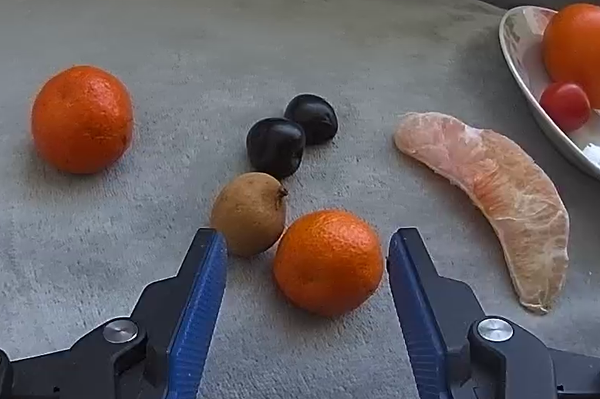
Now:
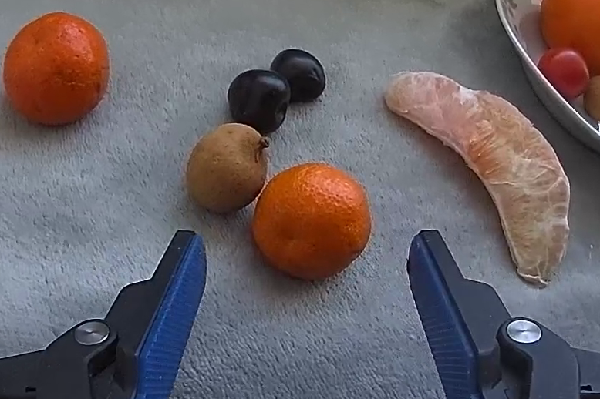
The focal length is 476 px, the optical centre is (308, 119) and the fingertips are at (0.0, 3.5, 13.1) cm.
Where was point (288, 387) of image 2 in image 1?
out of view
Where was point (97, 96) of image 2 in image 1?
[123, 147]
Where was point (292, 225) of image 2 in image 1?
[312, 269]
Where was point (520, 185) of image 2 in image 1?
[522, 220]
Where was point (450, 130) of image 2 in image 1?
[456, 169]
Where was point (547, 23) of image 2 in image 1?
[550, 55]
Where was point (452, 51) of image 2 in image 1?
[457, 86]
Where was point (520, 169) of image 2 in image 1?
[521, 204]
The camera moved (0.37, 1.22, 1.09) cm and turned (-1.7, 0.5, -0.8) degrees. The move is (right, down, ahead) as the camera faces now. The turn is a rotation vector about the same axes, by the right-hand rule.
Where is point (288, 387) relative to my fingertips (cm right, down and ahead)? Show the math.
Match in image 1: out of view, so can't triangulate
Depth by eye ≈ 11.8 cm
Right of the camera ≈ -0.6 cm
Down from the camera ≈ 7.5 cm
Offset = (right, down, depth) - fingertips = (-0.6, 7.5, 11.8) - (0.0, 3.5, 13.1) = (-0.6, 4.0, -1.3) cm
Would closing now pinch that exact spot? no
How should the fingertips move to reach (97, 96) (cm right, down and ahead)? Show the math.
Match in image 1: (123, 147)
Lens distortion: too large to triangulate
Depth by eye ≈ 15.4 cm
Right of the camera ≈ -7.3 cm
Down from the camera ≈ -0.8 cm
Offset = (right, down, depth) - fingertips = (-7.3, -0.8, 15.4) - (0.0, 3.5, 13.1) = (-7.3, -4.3, 2.3) cm
Would closing now pinch that exact spot? no
